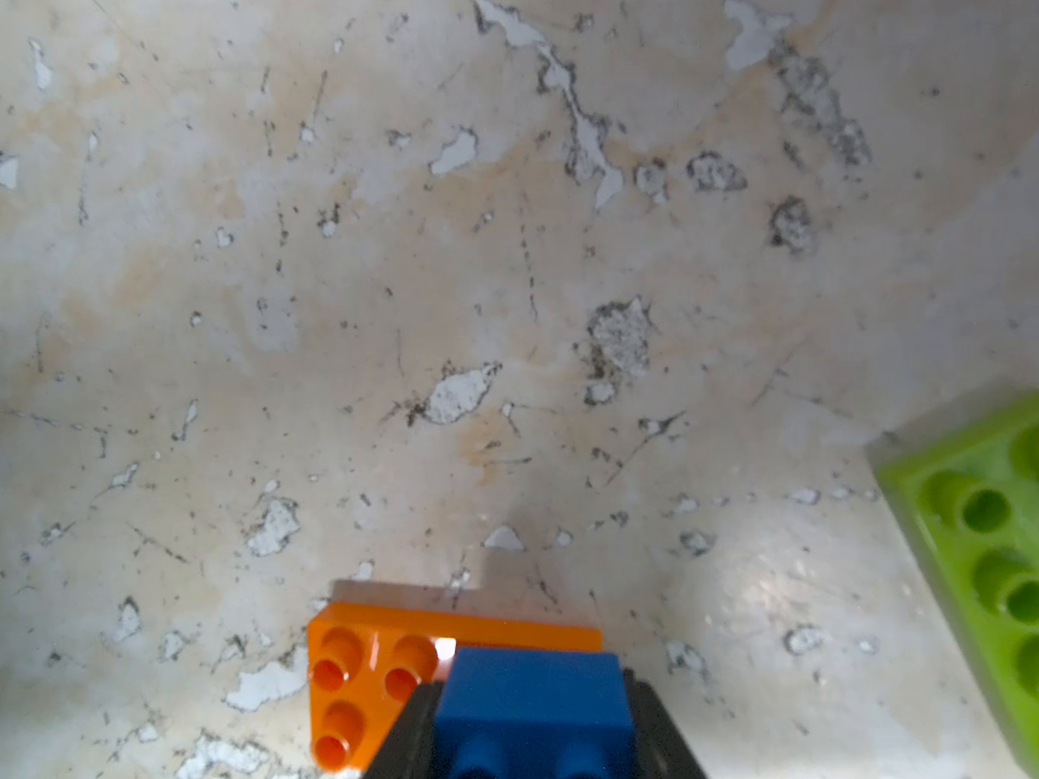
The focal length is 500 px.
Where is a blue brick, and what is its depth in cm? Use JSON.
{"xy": [532, 713], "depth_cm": 7.5}
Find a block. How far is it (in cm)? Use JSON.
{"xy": [1025, 521], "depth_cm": 8.5}
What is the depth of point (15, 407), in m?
0.125
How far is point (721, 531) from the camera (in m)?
0.102
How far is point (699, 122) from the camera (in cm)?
9.4
